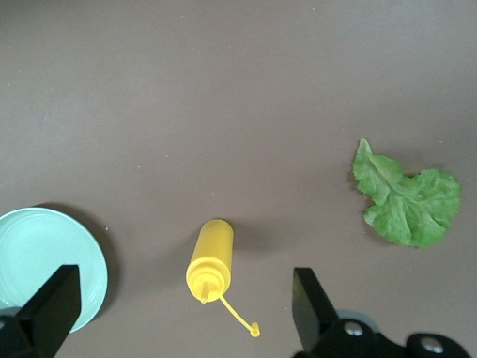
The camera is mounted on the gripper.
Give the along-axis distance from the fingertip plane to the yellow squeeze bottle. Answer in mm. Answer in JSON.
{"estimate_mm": 198}
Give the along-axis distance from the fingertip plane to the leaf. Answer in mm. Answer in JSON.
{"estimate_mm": 312}
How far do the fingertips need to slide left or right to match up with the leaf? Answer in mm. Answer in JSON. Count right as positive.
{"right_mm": 283}
